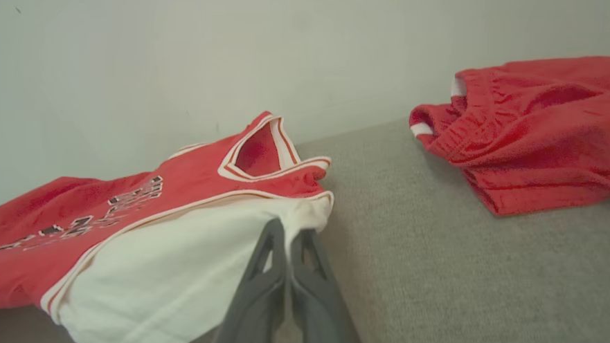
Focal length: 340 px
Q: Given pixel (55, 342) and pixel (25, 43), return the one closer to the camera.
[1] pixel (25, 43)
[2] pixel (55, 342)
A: 2
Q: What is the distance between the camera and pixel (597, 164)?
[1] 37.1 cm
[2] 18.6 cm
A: 2
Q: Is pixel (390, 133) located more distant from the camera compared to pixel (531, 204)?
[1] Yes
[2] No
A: 1
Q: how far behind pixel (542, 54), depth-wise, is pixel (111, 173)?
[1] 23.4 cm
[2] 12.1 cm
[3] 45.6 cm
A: 2
